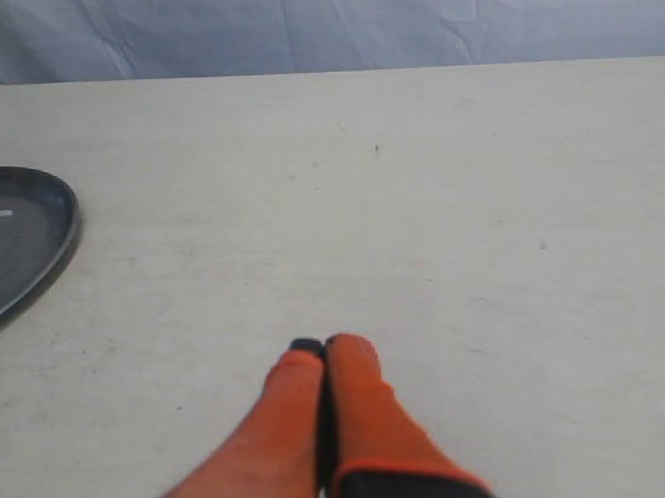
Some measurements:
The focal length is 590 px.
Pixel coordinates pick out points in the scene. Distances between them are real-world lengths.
The point at (517, 41) is how far from the point at (263, 220)?
=> Roughly 17.4 inches in a straight line.
Point to the plate.
=> (59, 232)
Tell me the distance between the camera and the point at (110, 235).
=> Roughly 18.1 inches from the viewpoint.
